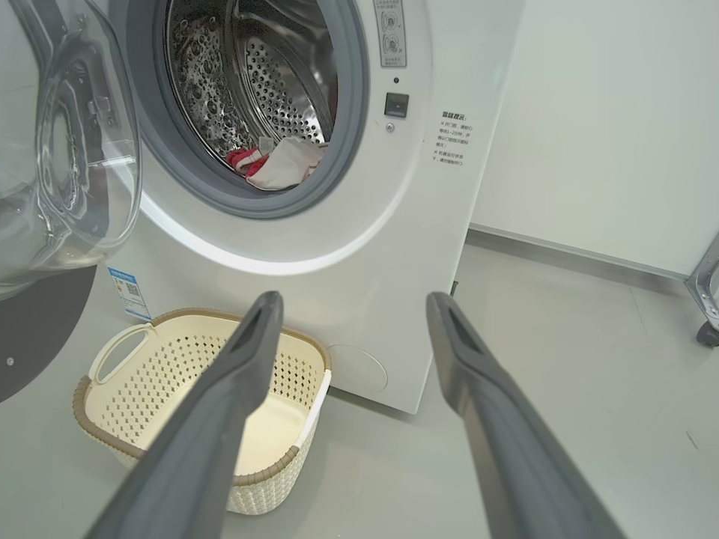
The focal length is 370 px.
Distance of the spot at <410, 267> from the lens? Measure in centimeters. ~42.9 centimeters.
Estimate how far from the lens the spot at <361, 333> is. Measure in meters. ~0.508 meters.
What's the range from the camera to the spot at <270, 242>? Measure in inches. ~19.5 inches.
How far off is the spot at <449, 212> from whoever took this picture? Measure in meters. ~0.383 meters.
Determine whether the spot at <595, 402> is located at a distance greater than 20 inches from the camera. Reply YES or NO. YES.
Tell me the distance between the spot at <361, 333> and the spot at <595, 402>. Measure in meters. ~0.481 meters.
